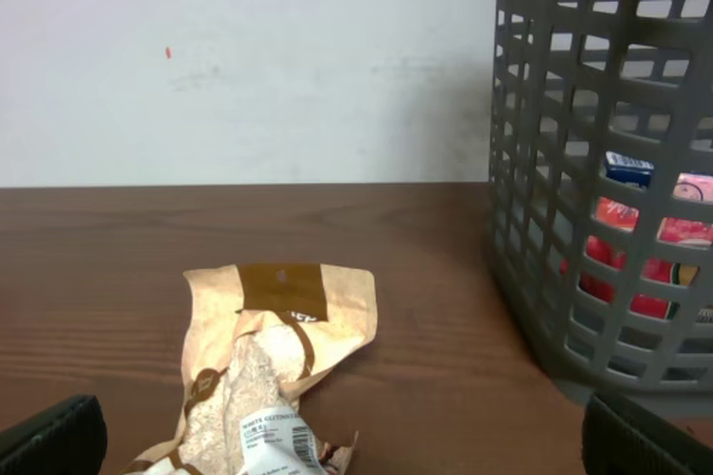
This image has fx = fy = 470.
> I need to line up with the brown packet at (299,302). How far sideways?
Left: 17 mm
> In the direction the gripper is pointing, how far off is the brown packet at (299,302)?
218 mm
